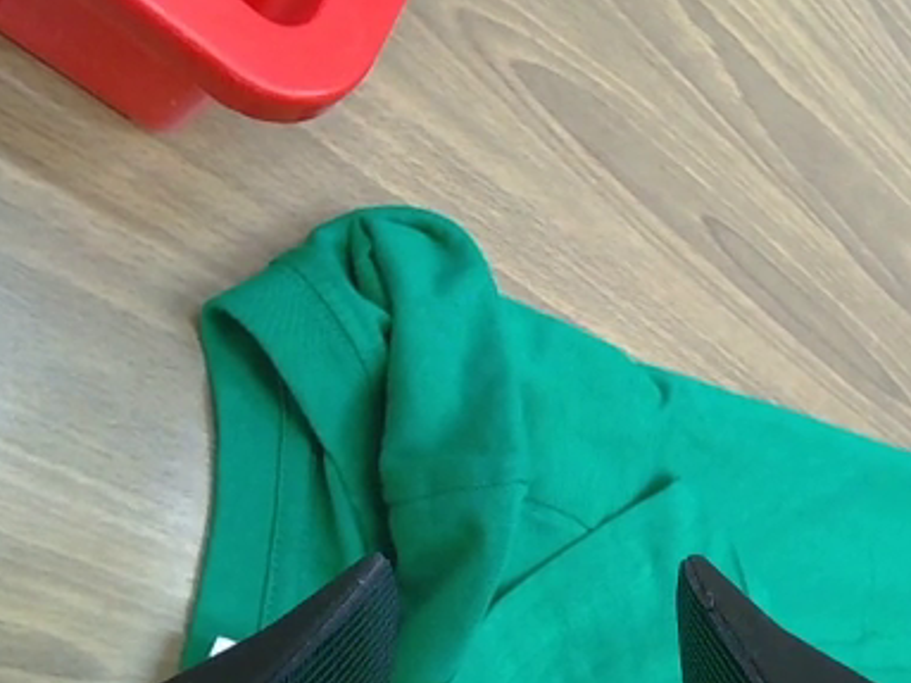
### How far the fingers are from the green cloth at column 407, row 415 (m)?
0.095 meters

